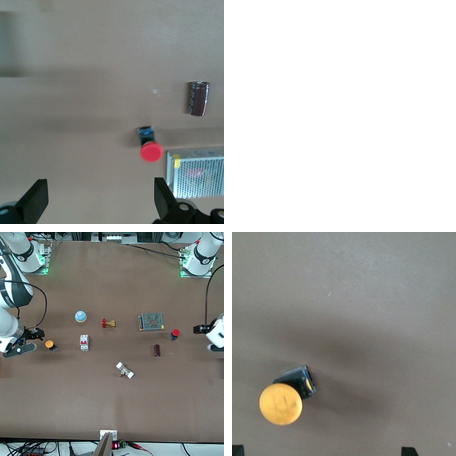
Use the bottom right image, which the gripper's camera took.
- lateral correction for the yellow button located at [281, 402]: Left.
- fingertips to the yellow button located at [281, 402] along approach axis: 7.5 centimeters.
